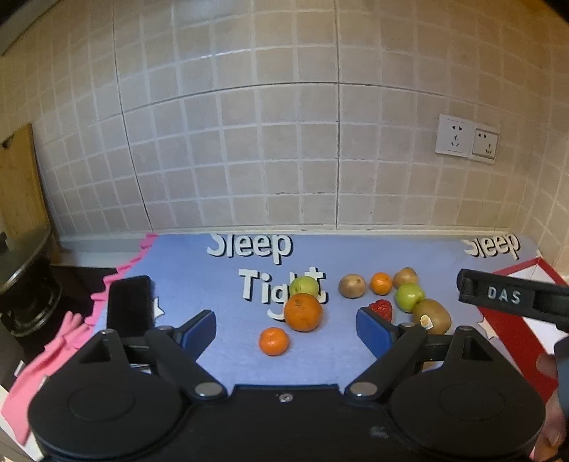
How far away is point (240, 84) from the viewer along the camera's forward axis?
41.4 cm

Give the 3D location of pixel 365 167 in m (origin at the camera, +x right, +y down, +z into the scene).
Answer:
(0.162, -0.157, 0.493)

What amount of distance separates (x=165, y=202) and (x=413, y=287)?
0.536 m

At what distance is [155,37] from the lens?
0.346m

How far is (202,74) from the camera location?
0.401 meters

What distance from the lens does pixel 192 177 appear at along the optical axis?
1.716ft

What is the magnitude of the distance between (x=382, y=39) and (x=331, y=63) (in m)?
0.112

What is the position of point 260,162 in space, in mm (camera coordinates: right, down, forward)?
(-46, -165, 501)

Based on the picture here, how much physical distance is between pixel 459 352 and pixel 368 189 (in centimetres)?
49.0

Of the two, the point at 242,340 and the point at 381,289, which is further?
the point at 381,289

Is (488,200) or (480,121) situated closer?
(480,121)

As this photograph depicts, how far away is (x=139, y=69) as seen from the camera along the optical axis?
38.3 centimetres

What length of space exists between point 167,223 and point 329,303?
1.370ft

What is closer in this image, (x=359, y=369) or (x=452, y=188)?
(x=359, y=369)

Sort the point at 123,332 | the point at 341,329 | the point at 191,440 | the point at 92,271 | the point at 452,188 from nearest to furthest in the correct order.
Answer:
the point at 191,440 → the point at 123,332 → the point at 341,329 → the point at 452,188 → the point at 92,271

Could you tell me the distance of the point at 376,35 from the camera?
1.109ft

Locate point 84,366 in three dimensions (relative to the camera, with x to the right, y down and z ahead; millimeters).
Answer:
(-59, 36, 56)

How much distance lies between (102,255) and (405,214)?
0.785 meters

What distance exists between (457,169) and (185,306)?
598 mm

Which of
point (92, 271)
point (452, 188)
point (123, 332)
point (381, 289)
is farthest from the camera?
point (92, 271)

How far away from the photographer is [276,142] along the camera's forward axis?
47.8 cm

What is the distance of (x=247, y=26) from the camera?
34.7 cm

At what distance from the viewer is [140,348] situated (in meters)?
0.083
